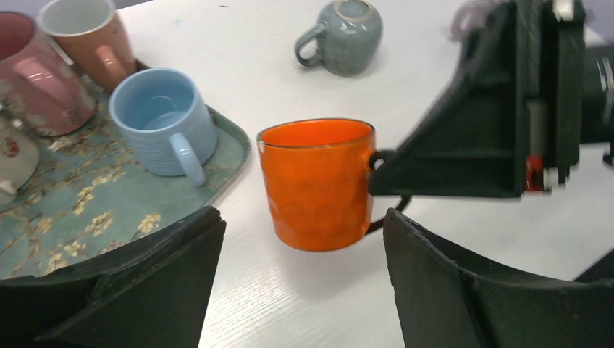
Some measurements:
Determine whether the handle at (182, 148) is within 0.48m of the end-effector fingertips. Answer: yes
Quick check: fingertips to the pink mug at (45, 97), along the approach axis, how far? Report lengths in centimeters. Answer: about 20.1cm
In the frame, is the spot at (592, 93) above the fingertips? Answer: yes
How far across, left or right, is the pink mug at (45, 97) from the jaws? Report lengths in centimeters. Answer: left: 29.2cm
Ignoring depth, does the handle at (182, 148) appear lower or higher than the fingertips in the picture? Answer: higher
